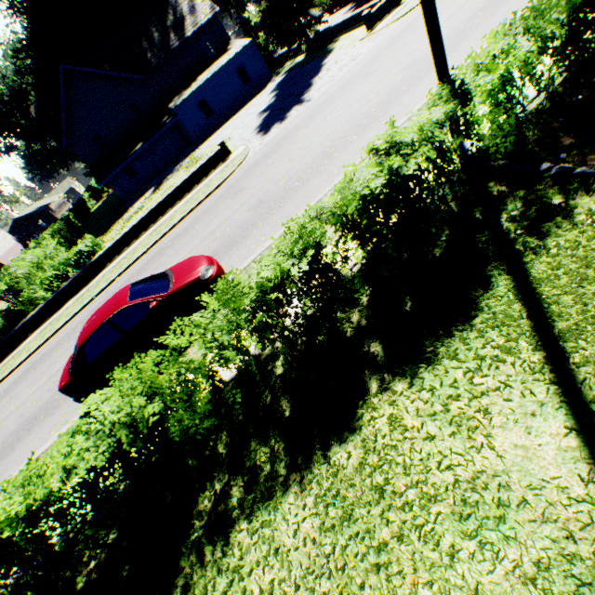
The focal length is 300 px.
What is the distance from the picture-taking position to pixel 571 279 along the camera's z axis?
367 cm

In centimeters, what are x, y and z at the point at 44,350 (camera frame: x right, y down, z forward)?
(-1225, 254, 1439)

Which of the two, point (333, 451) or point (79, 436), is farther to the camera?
point (79, 436)

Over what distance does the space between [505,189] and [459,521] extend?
506 centimetres

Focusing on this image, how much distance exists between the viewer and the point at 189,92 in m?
28.5

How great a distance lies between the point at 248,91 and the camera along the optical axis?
3017 cm

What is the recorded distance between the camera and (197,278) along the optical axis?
7434mm

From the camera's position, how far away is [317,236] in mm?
4219

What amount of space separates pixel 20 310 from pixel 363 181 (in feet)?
74.4

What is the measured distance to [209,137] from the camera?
2861cm

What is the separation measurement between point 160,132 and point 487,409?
3390 cm

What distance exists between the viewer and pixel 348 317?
17.3 ft

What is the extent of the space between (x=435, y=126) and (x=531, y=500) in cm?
492

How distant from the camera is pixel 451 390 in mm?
3617

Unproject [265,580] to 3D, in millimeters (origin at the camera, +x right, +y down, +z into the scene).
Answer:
(-373, 3291, 3459)

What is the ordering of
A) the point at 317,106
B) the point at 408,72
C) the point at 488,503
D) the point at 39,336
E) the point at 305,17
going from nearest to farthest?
1. the point at 488,503
2. the point at 408,72
3. the point at 317,106
4. the point at 39,336
5. the point at 305,17

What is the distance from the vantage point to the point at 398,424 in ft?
12.1

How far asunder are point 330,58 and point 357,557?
1025 inches

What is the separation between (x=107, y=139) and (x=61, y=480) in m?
36.7

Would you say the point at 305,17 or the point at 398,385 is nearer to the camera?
the point at 398,385

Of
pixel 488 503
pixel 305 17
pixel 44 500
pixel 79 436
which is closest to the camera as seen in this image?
pixel 488 503

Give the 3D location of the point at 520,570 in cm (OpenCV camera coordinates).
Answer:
(187, 229, 250)

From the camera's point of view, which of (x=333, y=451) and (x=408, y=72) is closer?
(x=333, y=451)
